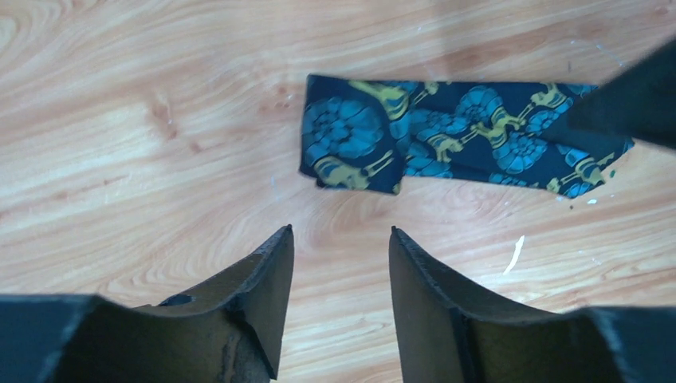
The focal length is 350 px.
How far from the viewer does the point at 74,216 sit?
0.881 ft

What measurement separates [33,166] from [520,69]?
374 millimetres

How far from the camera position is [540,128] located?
0.250m

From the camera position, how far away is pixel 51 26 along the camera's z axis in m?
0.247

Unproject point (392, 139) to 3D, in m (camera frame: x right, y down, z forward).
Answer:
(0.028, -0.033, 0.203)

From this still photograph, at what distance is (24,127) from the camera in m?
0.258

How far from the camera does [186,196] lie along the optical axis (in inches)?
10.45

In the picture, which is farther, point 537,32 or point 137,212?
point 137,212

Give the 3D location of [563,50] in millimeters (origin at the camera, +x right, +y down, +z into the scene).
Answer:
(159, -104, 247)

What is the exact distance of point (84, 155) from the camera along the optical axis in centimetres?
26.1

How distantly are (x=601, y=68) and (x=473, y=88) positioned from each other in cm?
9.7

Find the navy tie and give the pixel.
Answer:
(478, 140)

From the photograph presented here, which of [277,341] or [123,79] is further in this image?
[123,79]

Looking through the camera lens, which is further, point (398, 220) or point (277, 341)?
point (398, 220)

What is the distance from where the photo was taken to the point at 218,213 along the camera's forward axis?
26.8 centimetres

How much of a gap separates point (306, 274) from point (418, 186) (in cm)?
11.2

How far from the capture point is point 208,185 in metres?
0.264

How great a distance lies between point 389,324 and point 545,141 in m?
0.182
